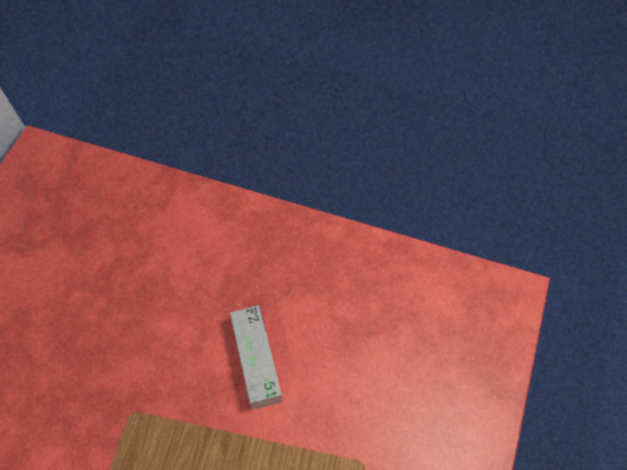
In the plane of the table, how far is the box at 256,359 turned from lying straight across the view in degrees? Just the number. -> 75
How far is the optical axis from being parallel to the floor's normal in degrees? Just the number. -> 29
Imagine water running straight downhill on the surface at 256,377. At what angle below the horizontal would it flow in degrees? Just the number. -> 0
